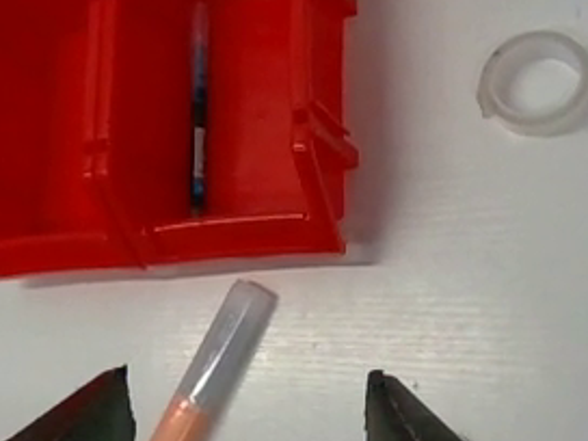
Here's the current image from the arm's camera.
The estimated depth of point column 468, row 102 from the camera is 452 millimetres.
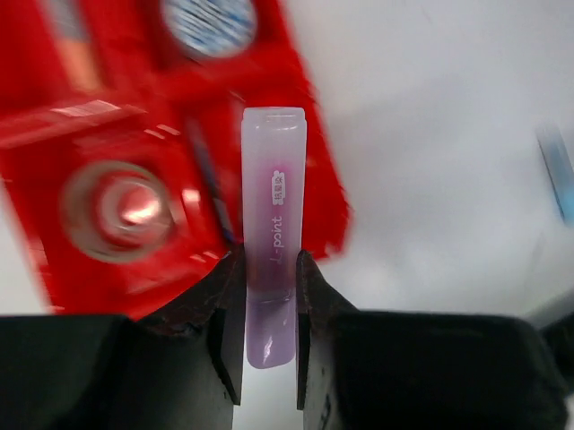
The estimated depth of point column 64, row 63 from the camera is 309 millimetres.
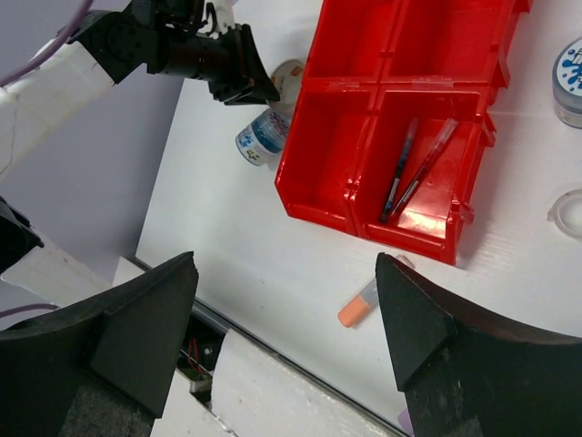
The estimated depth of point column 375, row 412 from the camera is 435 millimetres.
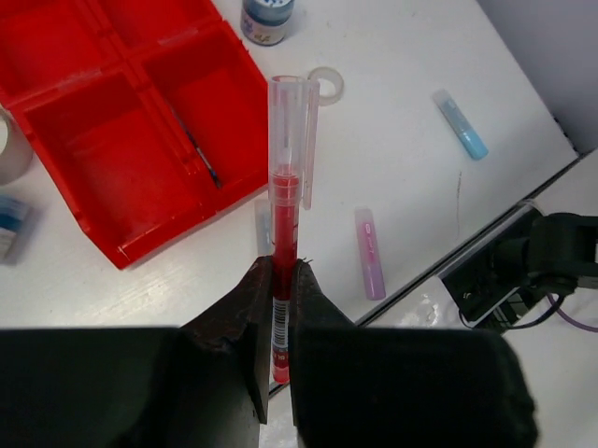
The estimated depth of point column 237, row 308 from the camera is 92 millimetres.
